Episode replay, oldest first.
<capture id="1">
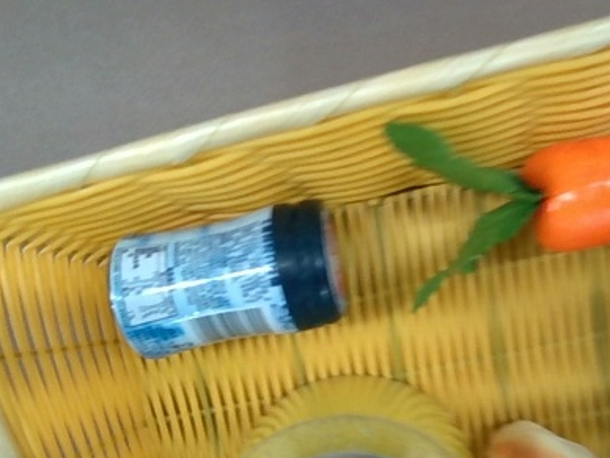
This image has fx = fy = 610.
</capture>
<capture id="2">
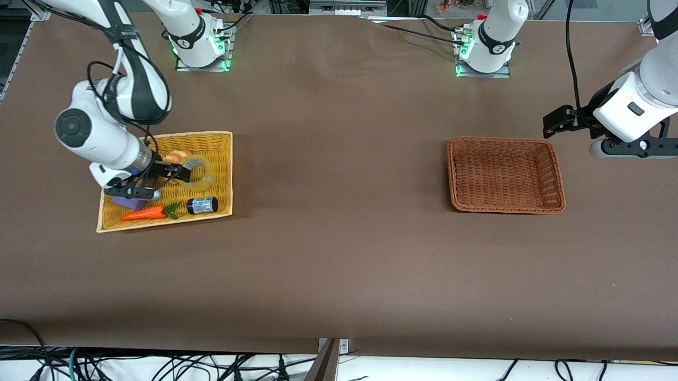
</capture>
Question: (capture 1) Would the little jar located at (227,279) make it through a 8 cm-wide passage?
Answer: Yes.

